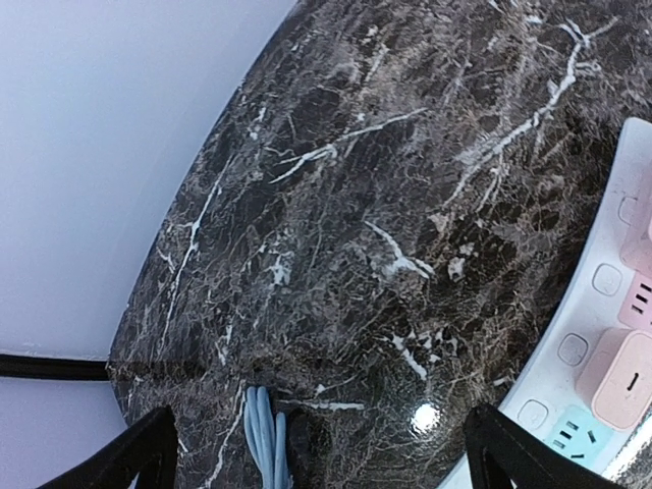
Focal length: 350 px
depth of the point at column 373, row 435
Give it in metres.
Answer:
0.23 m
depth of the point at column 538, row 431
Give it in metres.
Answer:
0.15 m
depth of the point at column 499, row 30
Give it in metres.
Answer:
0.23 m
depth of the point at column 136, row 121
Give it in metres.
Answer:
0.40 m
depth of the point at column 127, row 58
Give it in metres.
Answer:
0.35 m
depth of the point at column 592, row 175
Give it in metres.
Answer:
0.18 m
